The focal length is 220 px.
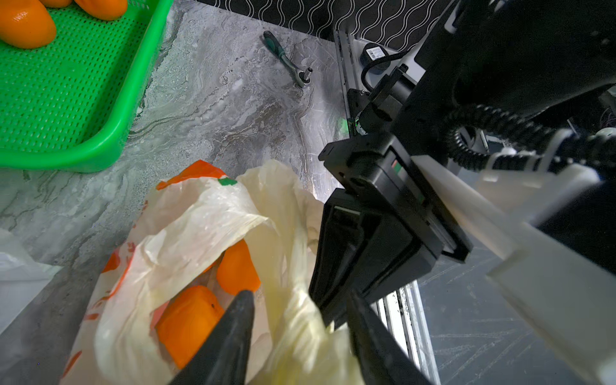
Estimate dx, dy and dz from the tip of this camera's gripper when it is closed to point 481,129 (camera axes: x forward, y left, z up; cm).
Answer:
(0.5, -8.3, 7.4)

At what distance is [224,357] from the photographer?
0.062 m

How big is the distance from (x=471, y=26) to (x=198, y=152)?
356mm

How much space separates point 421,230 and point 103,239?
359 mm

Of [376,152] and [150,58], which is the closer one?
[376,152]

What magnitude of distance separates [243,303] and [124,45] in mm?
491

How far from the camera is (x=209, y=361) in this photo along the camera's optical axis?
0.060 meters

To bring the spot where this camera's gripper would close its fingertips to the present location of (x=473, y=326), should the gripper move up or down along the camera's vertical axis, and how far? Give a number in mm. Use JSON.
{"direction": "down", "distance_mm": 200}

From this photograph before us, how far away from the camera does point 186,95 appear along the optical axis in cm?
38.5

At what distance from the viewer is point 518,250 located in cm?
6.7

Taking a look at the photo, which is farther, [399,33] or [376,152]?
[399,33]

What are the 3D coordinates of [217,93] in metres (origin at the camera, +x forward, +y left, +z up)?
(0.406, 0.163, 0.156)

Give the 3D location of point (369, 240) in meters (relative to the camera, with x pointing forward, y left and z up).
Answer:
(0.115, -0.035, -0.029)

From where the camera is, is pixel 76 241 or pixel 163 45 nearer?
pixel 76 241

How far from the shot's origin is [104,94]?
13.14 inches

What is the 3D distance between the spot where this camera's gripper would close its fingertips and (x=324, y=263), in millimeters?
43

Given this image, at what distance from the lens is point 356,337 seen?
7.6 centimetres

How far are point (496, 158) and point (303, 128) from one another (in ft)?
1.206

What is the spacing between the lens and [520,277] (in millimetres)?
63

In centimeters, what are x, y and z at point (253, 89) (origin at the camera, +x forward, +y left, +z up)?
(43.7, 10.0, 17.7)

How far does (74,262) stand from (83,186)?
9.2 cm

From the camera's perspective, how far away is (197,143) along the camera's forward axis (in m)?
0.359

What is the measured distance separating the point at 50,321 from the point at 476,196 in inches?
15.75

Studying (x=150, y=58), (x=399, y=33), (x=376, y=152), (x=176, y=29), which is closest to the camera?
(x=376, y=152)

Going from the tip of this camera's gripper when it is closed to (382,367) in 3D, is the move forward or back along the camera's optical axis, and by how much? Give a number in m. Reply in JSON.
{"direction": "back", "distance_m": 0.038}

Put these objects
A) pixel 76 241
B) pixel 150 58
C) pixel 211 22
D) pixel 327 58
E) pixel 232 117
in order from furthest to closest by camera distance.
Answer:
pixel 327 58, pixel 211 22, pixel 232 117, pixel 150 58, pixel 76 241

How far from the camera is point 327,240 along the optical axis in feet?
0.465
